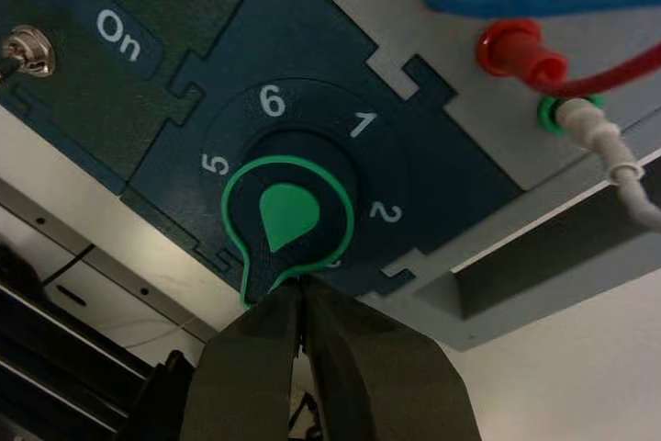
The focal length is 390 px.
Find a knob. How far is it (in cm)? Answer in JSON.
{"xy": [288, 220], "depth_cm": 11.7}
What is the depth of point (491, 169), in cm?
11.5
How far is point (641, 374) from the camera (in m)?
0.244
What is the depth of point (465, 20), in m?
0.097
